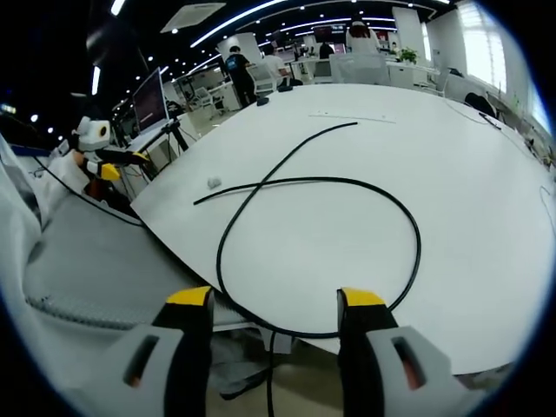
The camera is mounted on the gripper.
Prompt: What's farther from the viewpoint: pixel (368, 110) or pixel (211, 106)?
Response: Pixel (211, 106)

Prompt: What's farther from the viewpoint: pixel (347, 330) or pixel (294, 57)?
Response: Pixel (294, 57)

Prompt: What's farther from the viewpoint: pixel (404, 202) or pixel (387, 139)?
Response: Pixel (387, 139)

